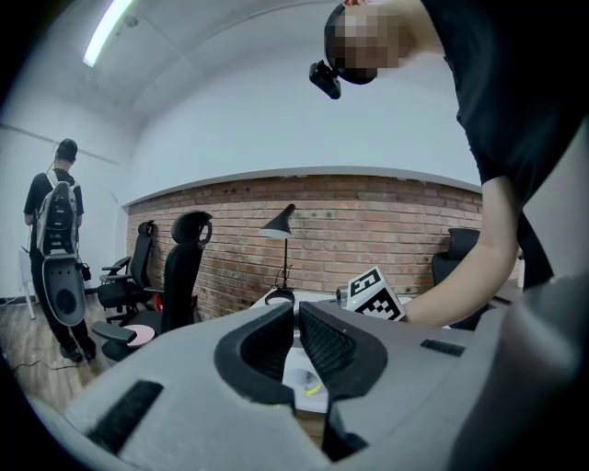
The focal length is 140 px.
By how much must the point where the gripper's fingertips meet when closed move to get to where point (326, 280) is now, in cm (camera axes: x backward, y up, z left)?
(-64.9, -20.7, -17.7)

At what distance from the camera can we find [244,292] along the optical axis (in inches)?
34.49

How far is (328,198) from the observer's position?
78.2cm

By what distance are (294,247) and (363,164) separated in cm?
59.1

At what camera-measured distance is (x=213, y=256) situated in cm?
95.0

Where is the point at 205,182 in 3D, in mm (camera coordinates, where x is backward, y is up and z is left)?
(-891, 387, 653)

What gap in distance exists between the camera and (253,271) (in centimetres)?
86.6

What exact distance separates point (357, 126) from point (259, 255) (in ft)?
3.167

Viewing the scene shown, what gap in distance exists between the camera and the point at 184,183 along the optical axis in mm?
890

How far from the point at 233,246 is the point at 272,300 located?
0.480 metres

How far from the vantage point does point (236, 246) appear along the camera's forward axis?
906 millimetres

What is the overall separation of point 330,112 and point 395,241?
848 millimetres

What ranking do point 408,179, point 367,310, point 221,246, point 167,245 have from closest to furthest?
point 367,310
point 408,179
point 221,246
point 167,245

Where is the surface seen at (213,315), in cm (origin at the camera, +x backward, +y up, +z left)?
(-94.3, -66.4, 65.1)

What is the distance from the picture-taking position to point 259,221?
87.3 cm

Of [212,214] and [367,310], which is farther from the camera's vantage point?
[212,214]

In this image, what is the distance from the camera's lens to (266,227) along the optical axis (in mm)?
550

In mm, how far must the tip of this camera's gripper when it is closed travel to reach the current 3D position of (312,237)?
690

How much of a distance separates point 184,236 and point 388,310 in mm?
717

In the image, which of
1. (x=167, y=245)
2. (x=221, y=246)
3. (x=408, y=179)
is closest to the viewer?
(x=408, y=179)

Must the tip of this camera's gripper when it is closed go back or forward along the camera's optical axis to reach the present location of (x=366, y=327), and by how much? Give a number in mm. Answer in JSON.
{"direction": "back", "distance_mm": 49}

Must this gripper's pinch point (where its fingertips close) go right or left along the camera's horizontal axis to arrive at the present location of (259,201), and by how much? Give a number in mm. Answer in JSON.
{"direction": "left", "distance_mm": 230}

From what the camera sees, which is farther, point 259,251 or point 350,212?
point 259,251

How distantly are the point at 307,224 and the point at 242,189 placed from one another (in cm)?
52.7

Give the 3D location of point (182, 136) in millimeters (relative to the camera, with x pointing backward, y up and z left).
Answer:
(-963, 962, 1086)

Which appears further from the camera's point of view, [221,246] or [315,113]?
[221,246]

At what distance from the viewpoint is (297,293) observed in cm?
74.3
